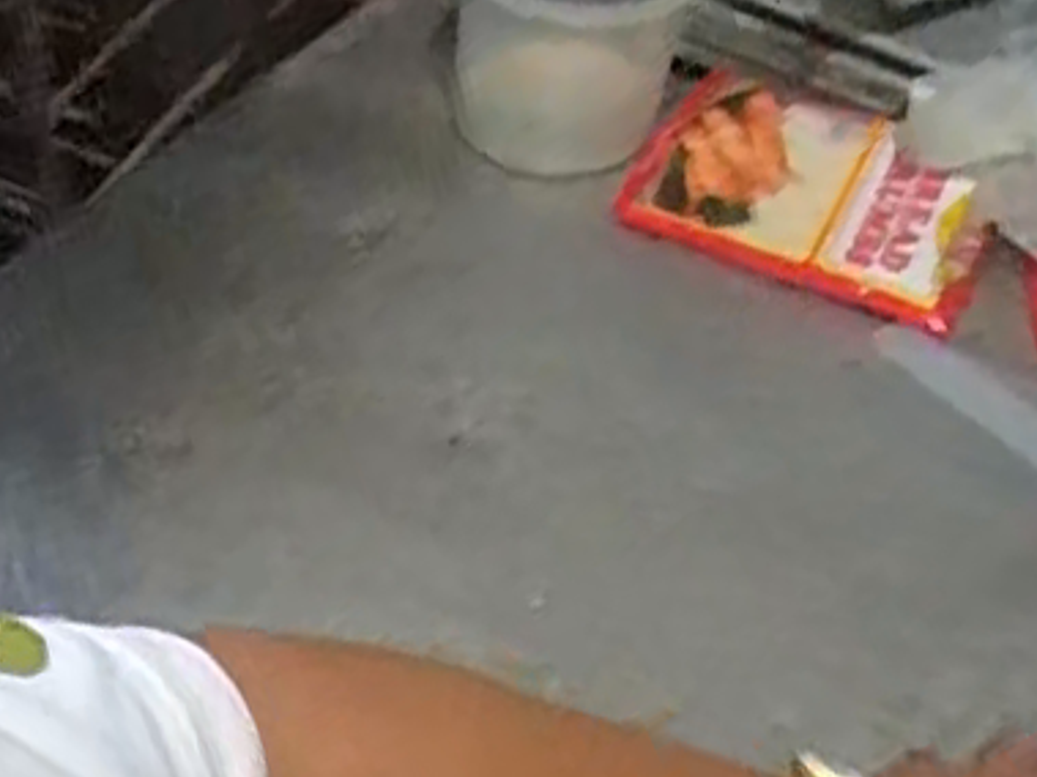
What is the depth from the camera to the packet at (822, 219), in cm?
82.7
